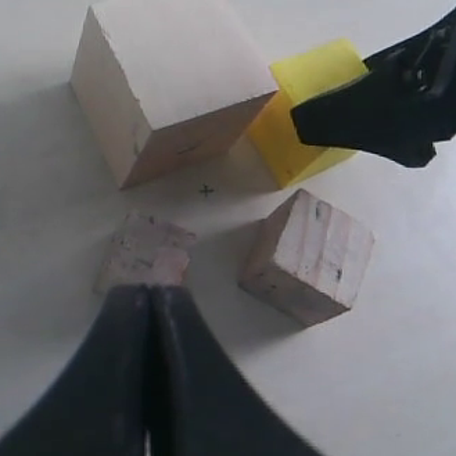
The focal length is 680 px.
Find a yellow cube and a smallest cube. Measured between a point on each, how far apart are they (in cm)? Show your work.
Yellow cube: pixel (307, 75), depth ≈ 40.0 cm
Smallest cube: pixel (309, 258), depth ≈ 36.2 cm
Gap across the image ≈ 10.2 cm
Depth gap = 40.0 - 36.2 = 3.8 cm
Distance = sqrt(gap across the image^2 + depth gap^2) = sqrt(10.2^2 + 3.8^2) = 10.9 cm
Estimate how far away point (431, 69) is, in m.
0.322
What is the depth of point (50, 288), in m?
0.373
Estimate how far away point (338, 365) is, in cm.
39.4
